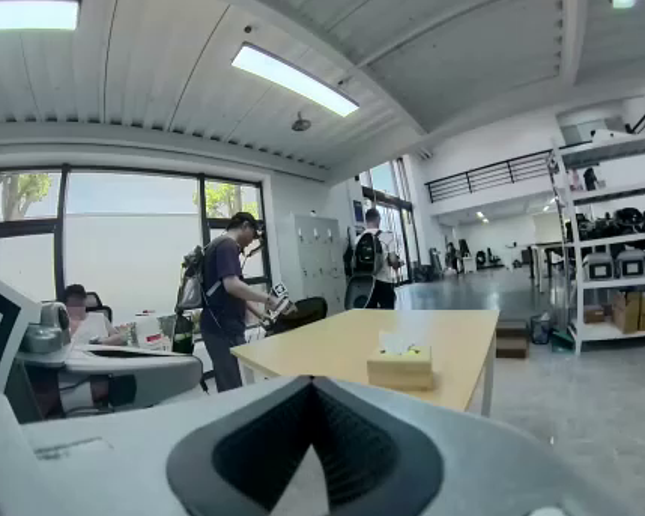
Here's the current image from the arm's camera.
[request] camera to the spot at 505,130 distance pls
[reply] The depth is 326cm.
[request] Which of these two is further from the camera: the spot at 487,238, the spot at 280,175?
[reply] The spot at 487,238, it's more distant.
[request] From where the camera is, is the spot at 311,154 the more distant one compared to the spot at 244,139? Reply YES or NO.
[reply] YES
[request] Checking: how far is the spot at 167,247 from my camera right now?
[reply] I'd estimate 231cm.
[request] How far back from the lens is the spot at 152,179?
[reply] Its depth is about 223cm.
